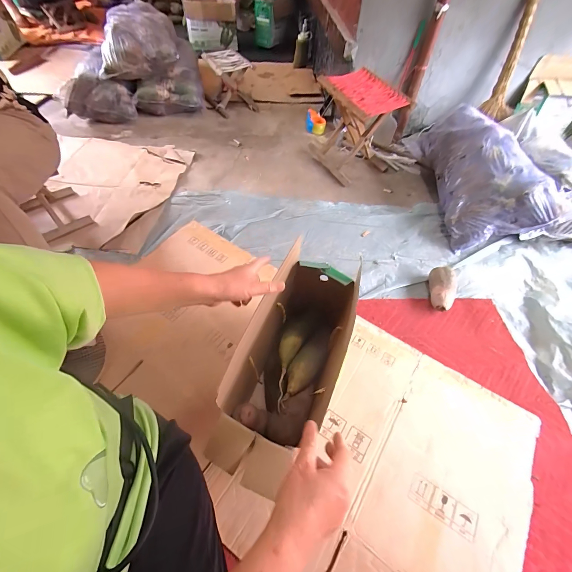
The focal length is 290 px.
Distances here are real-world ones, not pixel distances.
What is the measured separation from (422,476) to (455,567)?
5.97 inches

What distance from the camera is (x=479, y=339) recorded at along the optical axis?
88.8cm

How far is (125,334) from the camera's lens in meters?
0.818

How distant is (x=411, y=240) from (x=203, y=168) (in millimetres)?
978

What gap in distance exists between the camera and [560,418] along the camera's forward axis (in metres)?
0.742

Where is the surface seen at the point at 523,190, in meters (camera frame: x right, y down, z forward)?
(0.805, -0.323, 0.984)

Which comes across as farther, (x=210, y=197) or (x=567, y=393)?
(x=210, y=197)

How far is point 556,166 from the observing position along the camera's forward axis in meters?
1.132

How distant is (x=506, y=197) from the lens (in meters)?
1.013

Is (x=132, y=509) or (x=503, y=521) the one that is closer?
(x=132, y=509)

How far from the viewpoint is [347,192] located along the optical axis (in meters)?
1.312

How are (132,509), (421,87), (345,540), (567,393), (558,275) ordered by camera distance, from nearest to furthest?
(132,509) < (345,540) < (567,393) < (558,275) < (421,87)

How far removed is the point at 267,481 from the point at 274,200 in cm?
101.0

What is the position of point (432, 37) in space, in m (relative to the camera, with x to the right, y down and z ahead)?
(0.624, -1.056, 1.238)

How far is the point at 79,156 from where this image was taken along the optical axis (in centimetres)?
144.4

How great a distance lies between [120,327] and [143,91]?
1.359m

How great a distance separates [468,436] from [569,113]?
191.7 cm

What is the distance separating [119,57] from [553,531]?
2316 mm

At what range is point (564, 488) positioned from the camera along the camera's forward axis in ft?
2.185

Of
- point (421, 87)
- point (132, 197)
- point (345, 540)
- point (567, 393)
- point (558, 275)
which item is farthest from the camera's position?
point (421, 87)

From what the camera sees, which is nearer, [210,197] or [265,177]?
[210,197]

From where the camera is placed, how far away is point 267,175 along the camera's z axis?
134.3 centimetres

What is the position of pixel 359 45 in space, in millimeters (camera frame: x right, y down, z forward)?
(325, -1062, 1285)
